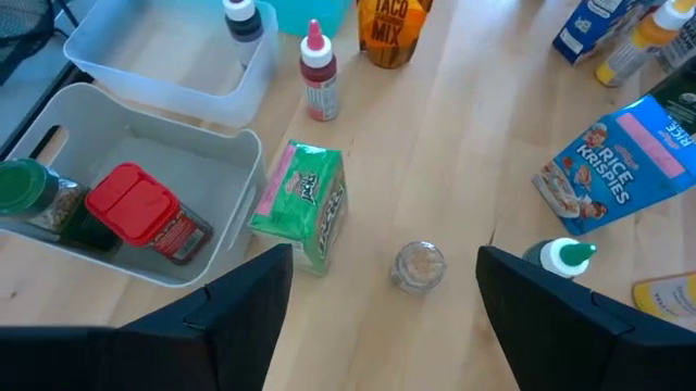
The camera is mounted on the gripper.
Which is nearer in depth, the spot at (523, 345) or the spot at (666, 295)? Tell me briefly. The spot at (523, 345) is closest.
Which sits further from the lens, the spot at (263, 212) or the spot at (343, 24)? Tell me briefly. I think the spot at (343, 24).
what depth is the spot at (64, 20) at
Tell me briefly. The camera is 1.442 m from the spot at (64, 20).
